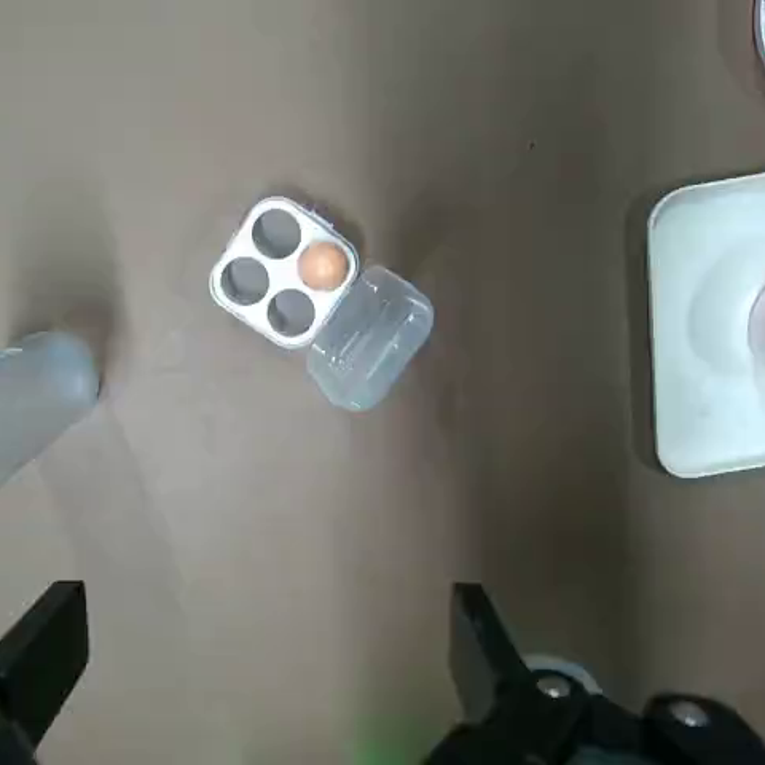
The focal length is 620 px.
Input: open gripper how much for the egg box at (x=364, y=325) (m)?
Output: 0.098 meters
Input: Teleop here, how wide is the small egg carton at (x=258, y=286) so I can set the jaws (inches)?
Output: 4.0 inches
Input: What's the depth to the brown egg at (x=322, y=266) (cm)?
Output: 49.0 centimeters
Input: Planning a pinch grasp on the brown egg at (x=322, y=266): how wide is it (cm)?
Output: 4.0 centimeters
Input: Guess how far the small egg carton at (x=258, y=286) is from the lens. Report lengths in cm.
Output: 53.1 centimeters
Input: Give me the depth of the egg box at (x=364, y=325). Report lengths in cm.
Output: 49.3 centimeters
